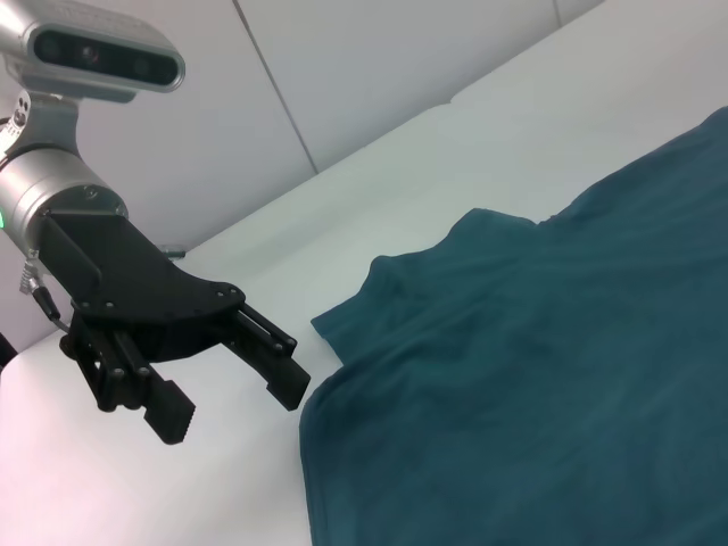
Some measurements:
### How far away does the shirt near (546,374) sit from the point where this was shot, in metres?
0.376 m

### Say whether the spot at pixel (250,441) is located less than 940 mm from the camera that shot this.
yes

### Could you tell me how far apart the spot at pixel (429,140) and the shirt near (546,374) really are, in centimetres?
42.3 cm

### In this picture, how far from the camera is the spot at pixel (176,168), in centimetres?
72.0 cm

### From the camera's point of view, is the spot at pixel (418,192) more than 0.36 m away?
yes

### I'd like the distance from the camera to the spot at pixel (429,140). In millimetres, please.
747 mm

